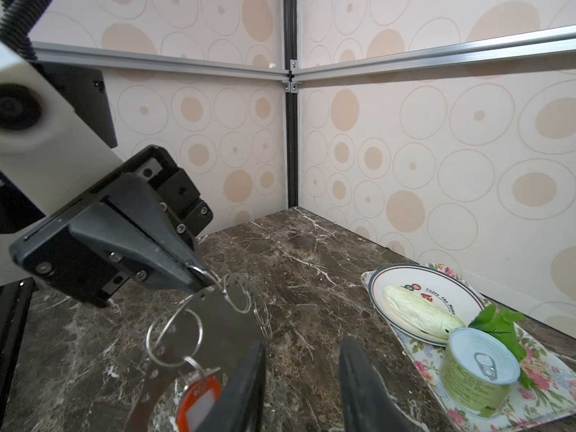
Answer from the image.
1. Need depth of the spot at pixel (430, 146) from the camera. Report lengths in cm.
52.7
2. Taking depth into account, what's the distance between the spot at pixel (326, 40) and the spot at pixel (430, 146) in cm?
40.9
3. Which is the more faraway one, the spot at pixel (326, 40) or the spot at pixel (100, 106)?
spot at pixel (326, 40)
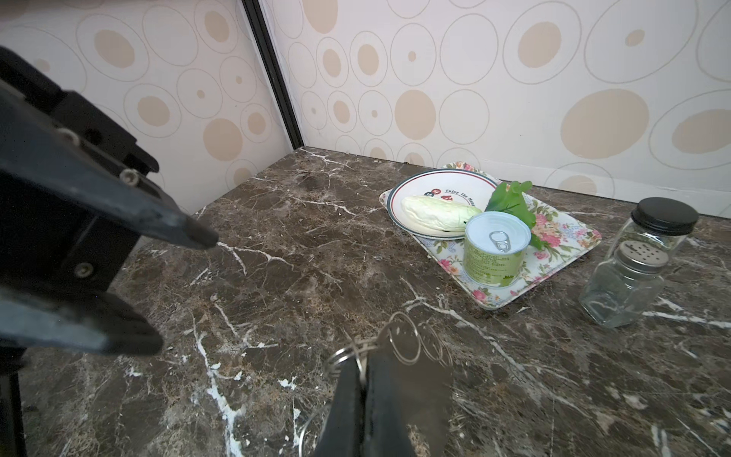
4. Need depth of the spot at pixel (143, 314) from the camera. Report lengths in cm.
41.5
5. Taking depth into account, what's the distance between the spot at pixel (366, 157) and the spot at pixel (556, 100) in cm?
41.7
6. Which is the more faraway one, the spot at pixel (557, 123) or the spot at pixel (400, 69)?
spot at pixel (400, 69)
